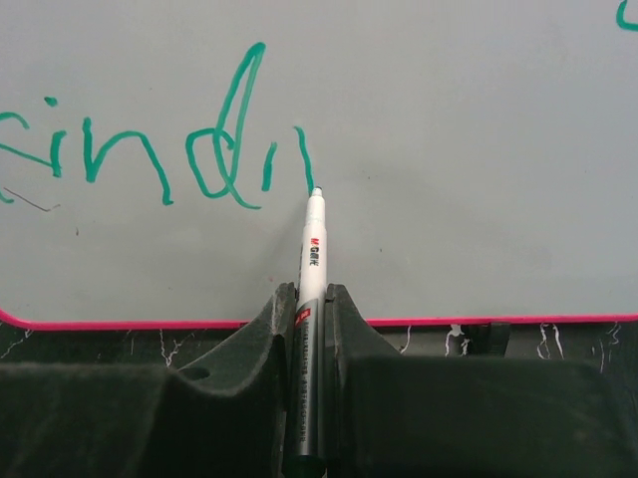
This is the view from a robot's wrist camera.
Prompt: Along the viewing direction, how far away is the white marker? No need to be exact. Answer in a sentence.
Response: In this image, the depth of the white marker is roughly 160 mm.

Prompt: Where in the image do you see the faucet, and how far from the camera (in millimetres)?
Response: This image doesn't seem to have a faucet in it.

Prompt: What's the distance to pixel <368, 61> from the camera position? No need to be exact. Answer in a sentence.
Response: The camera depth at pixel <368, 61> is 177 mm.

